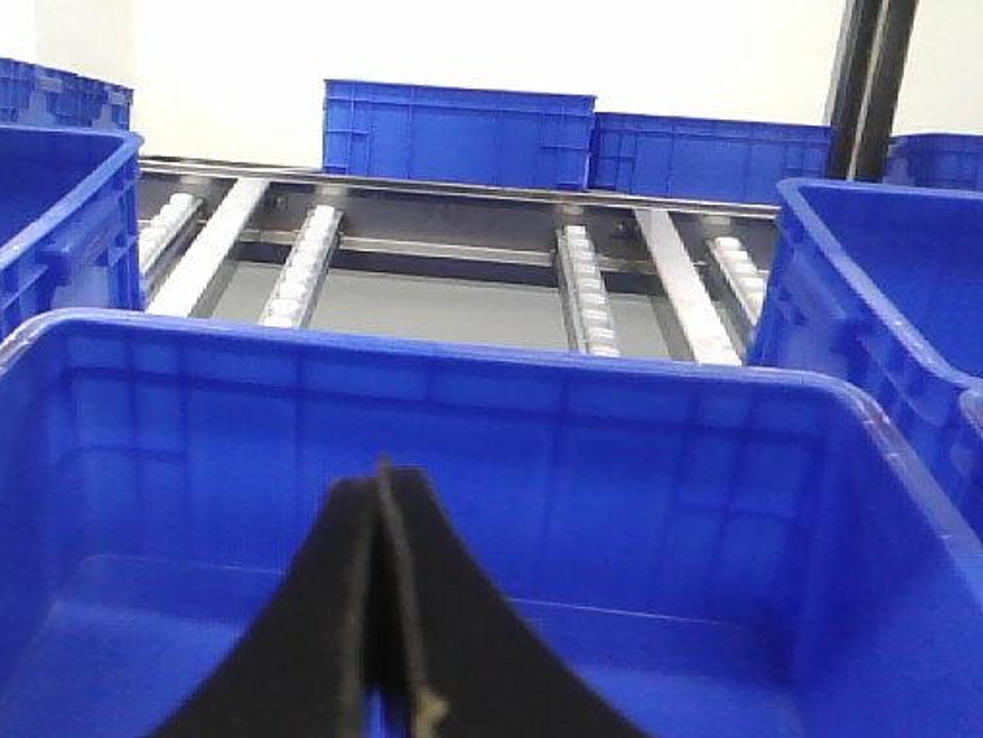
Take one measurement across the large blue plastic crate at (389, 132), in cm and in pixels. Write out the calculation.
Physical size: about 39.7 cm
Edges: (325, 126), (587, 143)
Apparent size = sqrt((587 - 325)^2 + (143 - 126)^2) = 263 px
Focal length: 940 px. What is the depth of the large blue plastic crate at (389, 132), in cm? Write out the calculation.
Depth = focal length * physical size / apparent size = 940 * 39.7 / 263 = 141.9 cm
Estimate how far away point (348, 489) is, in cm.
10.9
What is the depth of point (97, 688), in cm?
47.5
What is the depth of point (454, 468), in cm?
50.5
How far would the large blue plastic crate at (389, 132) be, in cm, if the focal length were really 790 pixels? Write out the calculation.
Depth = focal length * physical size / apparent size = 790 * 39.7 / 263 = 119.3 cm
